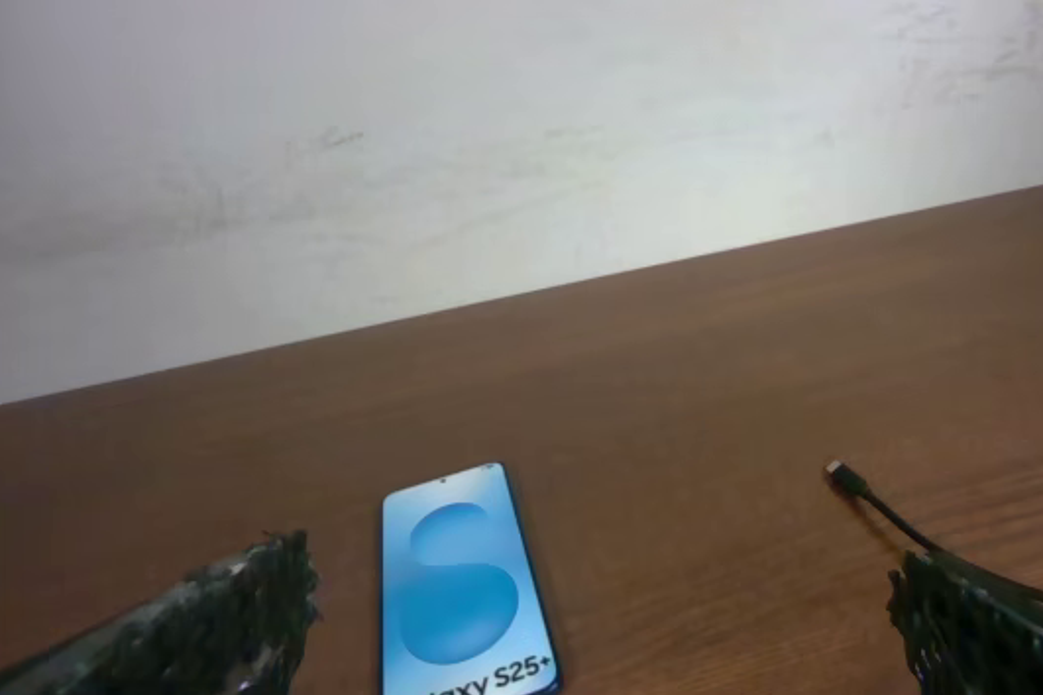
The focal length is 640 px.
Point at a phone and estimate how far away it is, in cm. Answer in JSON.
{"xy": [468, 646], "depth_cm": 28.4}
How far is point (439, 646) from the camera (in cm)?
28.5
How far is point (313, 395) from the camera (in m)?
0.51
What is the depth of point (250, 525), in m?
0.38
